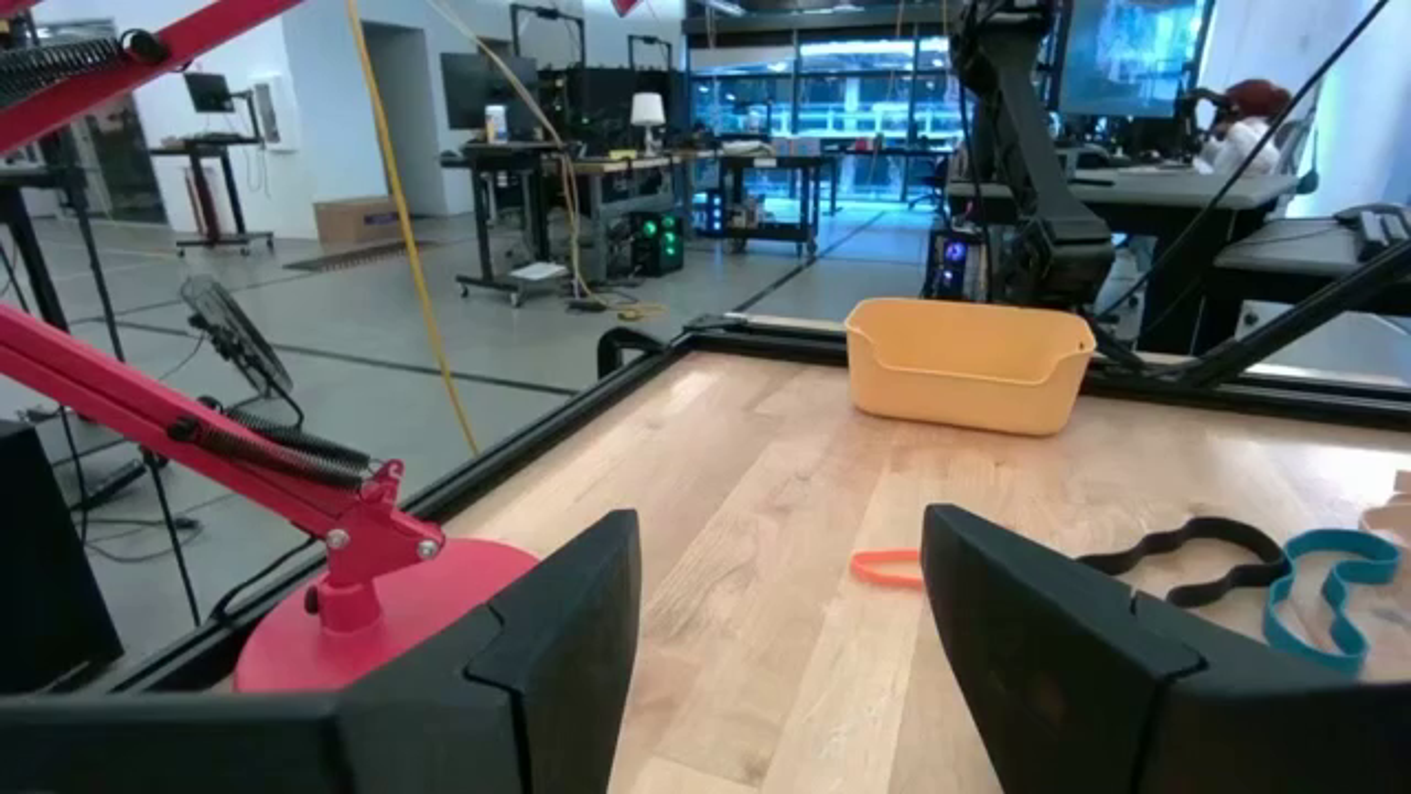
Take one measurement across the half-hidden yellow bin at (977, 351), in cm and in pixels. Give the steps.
True span ≈ 18.3 cm
Edge pixels: (850, 355), (1083, 376)
Span in pixels = √((1083 − 850)² + (376 − 355)²) = 234 px
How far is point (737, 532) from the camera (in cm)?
45.6
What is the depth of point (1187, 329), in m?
1.171
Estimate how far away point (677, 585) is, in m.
0.402
